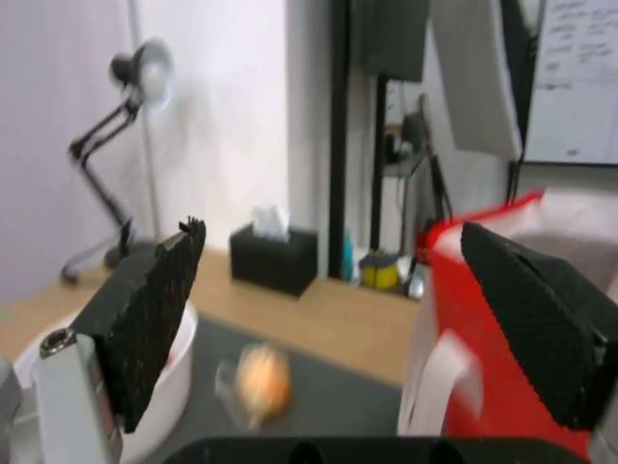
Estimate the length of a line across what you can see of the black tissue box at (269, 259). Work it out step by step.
Physical size ~ 22.5 cm
Edge pixels: (231, 256), (316, 264)
Size in pixels = sqrt((316 - 231)**2 + (264 - 256)**2) = 85 px
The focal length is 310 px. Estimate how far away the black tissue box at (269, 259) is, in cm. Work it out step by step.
Depth = focal length * physical size / size in pixels = 310 * 22.5 / 85 = 82.1 cm
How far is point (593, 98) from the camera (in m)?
2.031
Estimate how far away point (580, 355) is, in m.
0.072
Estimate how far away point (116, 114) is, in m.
0.841
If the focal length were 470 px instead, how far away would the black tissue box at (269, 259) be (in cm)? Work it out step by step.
Depth = focal length * physical size / size in pixels = 470 * 22.5 / 85 = 124.4 cm
